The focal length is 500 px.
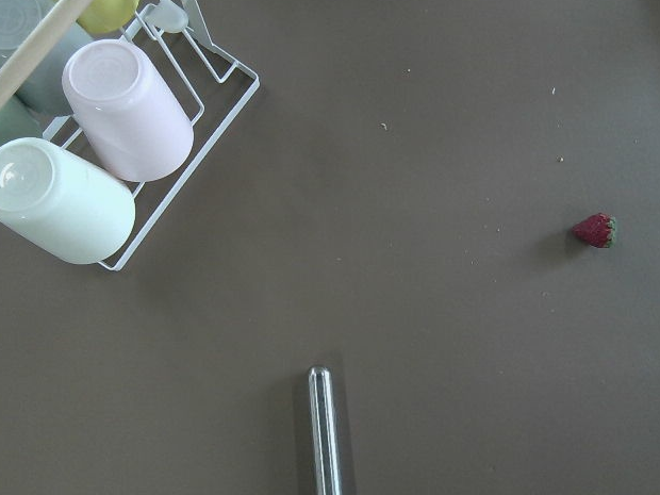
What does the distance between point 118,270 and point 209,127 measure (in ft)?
0.52

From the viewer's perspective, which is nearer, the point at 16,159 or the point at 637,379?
the point at 16,159

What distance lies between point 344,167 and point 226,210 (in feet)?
0.39

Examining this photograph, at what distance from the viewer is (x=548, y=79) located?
50.0cm

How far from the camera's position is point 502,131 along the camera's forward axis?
49.0cm

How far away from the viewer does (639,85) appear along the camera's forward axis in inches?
19.84

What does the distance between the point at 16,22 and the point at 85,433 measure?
0.33 metres

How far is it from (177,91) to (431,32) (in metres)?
0.26

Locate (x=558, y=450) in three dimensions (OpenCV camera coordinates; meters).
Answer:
(0.209, 0.186, 0.452)

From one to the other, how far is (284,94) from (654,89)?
37.4 centimetres

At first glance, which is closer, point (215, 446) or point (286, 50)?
point (215, 446)

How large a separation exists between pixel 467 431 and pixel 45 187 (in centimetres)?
39.2

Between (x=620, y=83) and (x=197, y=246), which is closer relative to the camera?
(x=197, y=246)

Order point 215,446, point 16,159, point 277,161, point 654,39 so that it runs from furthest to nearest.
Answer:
point 654,39 > point 277,161 > point 215,446 > point 16,159

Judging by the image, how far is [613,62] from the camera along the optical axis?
1.660ft

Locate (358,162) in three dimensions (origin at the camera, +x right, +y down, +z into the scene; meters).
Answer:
(0.027, -0.082, 0.479)

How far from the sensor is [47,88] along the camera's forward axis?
1.120 ft

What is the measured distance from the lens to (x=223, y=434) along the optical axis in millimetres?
439

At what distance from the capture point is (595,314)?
47.1 cm

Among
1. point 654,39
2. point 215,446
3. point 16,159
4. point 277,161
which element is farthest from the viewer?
point 654,39

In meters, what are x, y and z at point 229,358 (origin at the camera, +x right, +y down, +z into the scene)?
(-0.091, 0.101, 0.449)

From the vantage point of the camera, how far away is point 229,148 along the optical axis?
1.555ft

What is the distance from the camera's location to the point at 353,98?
487 millimetres
